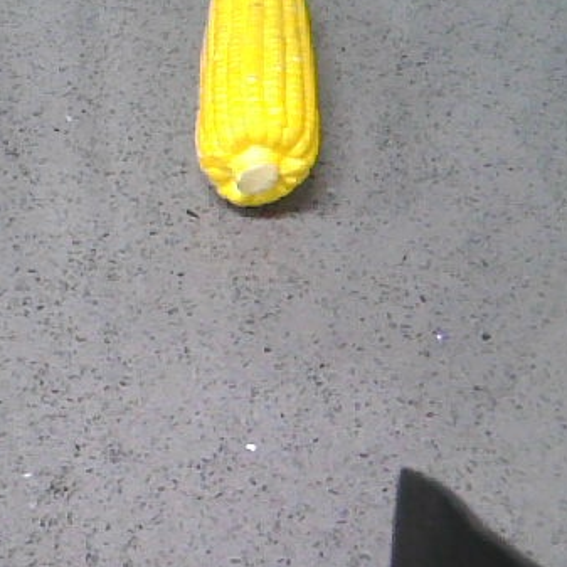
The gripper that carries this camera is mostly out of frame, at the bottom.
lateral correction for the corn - right
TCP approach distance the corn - 22.7cm
